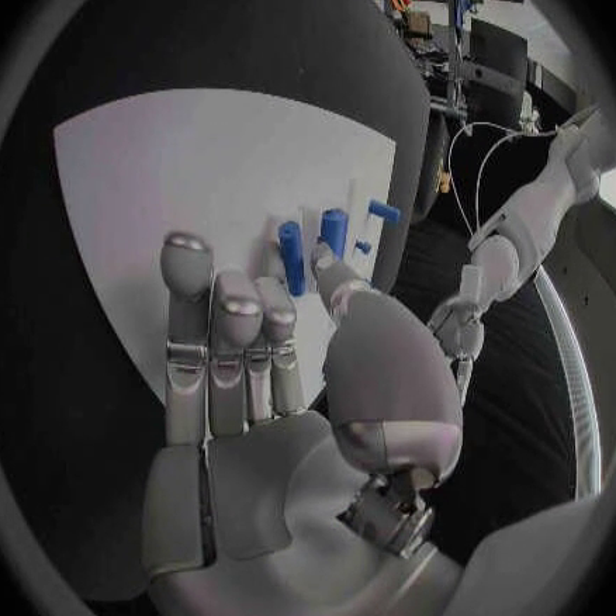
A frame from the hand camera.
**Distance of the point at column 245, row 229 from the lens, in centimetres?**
12 centimetres

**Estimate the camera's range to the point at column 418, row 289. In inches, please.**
53 inches

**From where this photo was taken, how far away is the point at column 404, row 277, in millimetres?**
1422 millimetres

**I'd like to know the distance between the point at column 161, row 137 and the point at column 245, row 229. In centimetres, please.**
7 centimetres

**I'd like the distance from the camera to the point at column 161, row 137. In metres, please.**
0.06 metres

